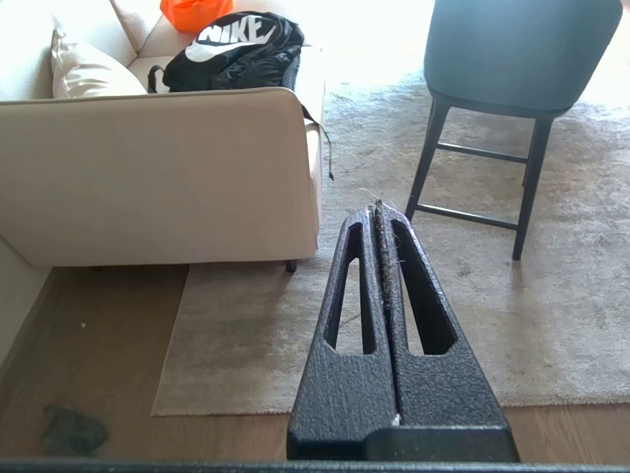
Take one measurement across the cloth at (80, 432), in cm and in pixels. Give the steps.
True size ≈ 17.4 cm
Edges: (44, 429), (109, 435)
Size in pixels = sqrt((109 - 44)^2 + (435 - 429)^2) = 65 px
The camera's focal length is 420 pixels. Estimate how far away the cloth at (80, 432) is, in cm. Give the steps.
Distance from the camera = focal length * true size / size in pixels = 420 * 17.4 / 65 = 112.4 cm
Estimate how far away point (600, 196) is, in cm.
152.5
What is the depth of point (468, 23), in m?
0.908
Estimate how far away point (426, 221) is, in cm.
147.7
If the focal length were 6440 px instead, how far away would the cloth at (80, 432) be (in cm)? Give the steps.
Distance from the camera = focal length * true size / size in pixels = 6440 * 17.4 / 65 = 1723.9 cm
